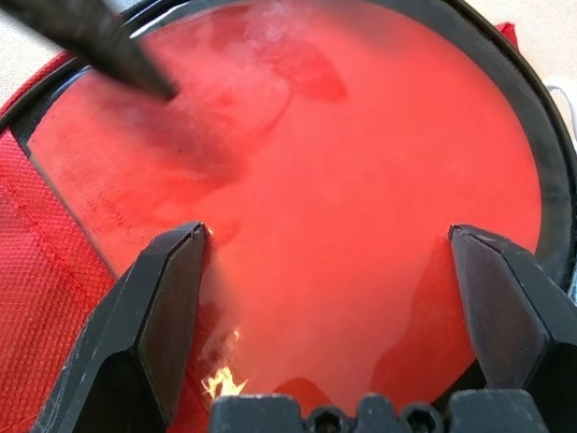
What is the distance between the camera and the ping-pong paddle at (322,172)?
13.8 centimetres

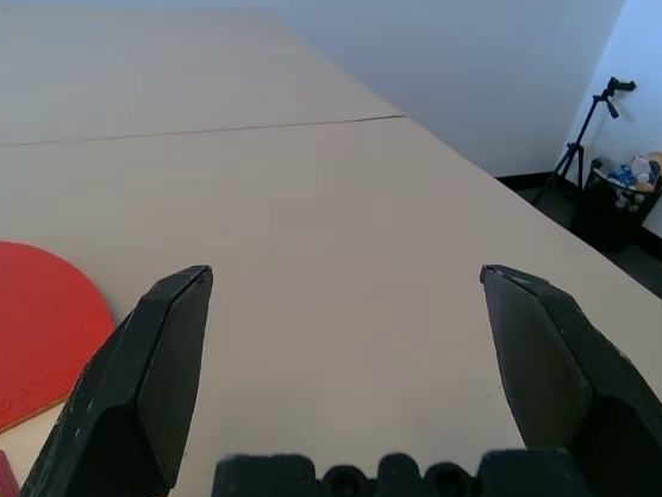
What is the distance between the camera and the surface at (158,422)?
7.7 centimetres

